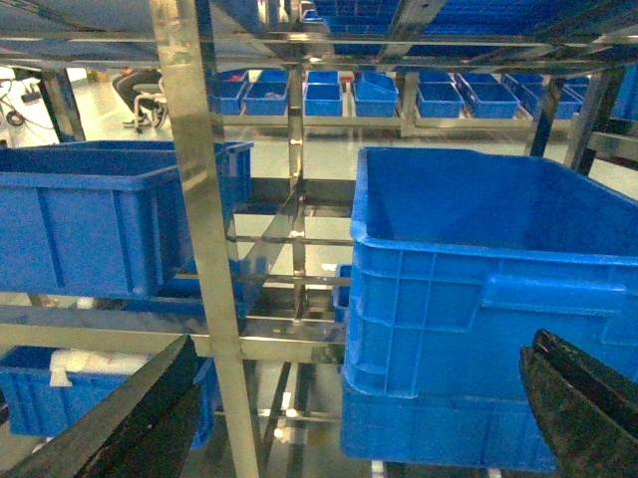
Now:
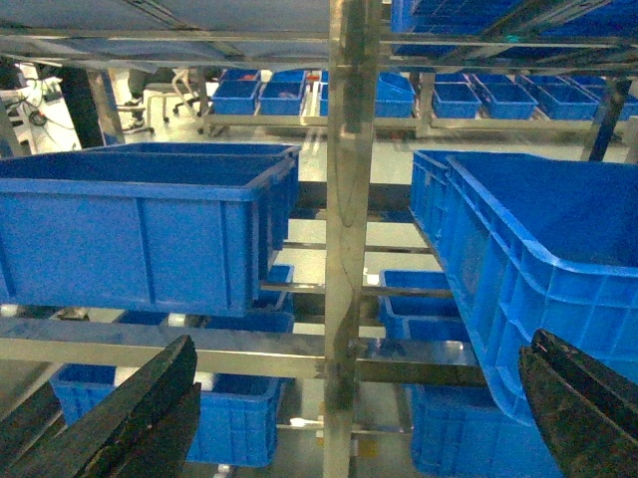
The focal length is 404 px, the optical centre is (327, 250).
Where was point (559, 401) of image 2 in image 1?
on the gripper
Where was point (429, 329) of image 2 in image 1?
hidden
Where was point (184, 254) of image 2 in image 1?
[85, 240]
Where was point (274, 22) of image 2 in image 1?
hidden
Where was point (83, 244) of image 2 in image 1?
out of view
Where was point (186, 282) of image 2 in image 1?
[90, 267]
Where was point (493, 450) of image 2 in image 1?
[413, 433]
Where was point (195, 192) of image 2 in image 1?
[88, 182]
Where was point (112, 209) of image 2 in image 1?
[15, 198]
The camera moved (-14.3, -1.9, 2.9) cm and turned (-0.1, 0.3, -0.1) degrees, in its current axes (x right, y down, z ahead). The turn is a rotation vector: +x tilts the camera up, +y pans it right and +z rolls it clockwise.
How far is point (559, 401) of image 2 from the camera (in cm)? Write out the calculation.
Match in image 1: it moves with the camera, so can't triangulate
Depth ≈ 8.7 cm
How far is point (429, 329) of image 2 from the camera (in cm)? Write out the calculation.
Match in image 1: hidden, so can't triangulate
Depth ≈ 98.5 cm
